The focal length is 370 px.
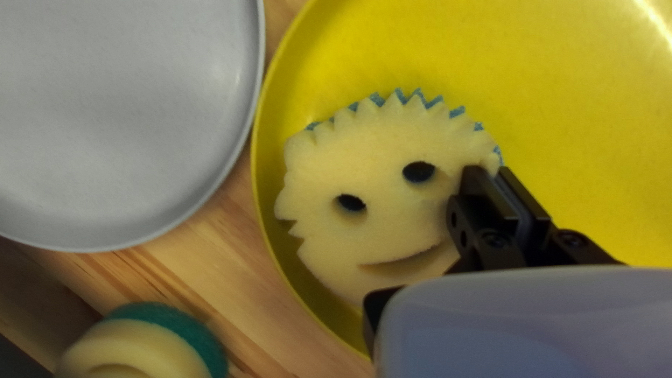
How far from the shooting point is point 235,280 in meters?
0.24

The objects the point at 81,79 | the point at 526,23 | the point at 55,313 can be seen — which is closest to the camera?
the point at 526,23

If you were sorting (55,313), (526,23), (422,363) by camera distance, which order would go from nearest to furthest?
(422,363), (526,23), (55,313)

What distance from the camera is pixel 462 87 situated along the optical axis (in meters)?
0.18

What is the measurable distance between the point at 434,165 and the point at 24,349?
1.107 ft

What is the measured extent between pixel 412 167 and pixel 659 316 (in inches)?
4.05

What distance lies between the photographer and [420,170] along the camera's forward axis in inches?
6.38

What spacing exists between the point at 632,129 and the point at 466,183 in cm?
9.6

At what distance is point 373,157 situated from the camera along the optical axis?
0.15 meters

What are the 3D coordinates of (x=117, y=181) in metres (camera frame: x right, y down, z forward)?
(-0.131, -0.010, 0.226)

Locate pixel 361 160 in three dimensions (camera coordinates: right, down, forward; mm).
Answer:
(11, -15, 155)

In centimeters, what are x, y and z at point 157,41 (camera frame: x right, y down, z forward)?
(-9.3, -8.2, 19.6)

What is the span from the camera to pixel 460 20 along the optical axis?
6.80 inches

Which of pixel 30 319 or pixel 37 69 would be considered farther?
pixel 30 319

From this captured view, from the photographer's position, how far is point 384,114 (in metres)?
0.15

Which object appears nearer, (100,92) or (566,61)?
(566,61)

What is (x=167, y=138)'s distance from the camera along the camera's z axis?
0.697 ft

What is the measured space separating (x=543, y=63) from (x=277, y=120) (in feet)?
0.42

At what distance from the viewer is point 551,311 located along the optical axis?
0.07 m

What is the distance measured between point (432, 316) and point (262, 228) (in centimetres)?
13.8

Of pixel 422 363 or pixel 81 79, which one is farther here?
pixel 81 79

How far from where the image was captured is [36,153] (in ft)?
0.75

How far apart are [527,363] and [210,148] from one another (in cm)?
18.8
